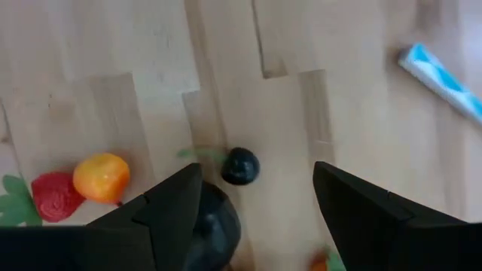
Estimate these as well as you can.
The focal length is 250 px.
What planar move lines the claw up with the larger dark fruit at (x=215, y=226), no forward motion, in centimetres?
left 2.5, then down 4.6
The small dark berry at (x=239, y=165) within 8 cm of the fingers' ends? (yes/no)
yes
Going 1 cm along the direction the fingers point: short of the larger dark fruit at (x=215, y=226) still? (yes/no)
yes
